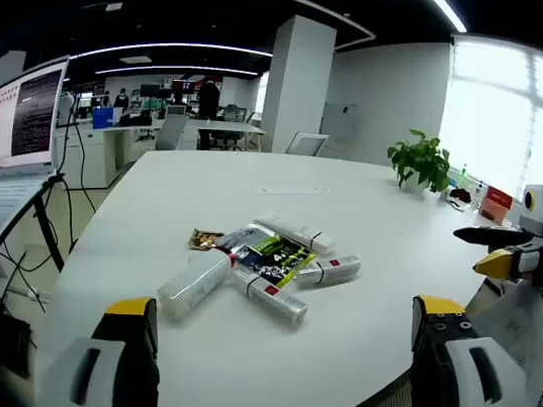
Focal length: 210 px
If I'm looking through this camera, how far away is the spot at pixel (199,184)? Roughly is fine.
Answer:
In camera coordinates, the spot at pixel (199,184) has a depth of 664 millimetres.
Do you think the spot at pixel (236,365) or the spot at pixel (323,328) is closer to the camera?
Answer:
Of the spot at pixel (236,365) and the spot at pixel (323,328), the shallower in depth is the spot at pixel (236,365).
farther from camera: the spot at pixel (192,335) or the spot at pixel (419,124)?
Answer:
Of the pair the spot at pixel (192,335) and the spot at pixel (419,124), the one farther out is the spot at pixel (419,124).
